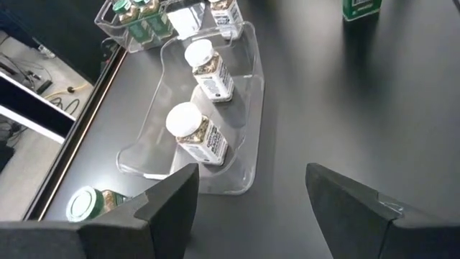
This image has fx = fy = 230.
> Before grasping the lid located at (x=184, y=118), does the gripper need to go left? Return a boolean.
true
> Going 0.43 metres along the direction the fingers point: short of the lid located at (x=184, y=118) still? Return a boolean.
false
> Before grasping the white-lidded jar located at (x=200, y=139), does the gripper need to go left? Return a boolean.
true
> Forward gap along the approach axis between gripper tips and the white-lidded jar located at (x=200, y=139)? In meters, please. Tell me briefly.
It's 0.184 metres.
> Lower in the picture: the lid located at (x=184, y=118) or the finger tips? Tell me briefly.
The finger tips are lower in the picture.
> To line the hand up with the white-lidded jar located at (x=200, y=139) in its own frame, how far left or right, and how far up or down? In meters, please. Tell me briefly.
Go 0.052 metres to the left and 0.057 metres down.
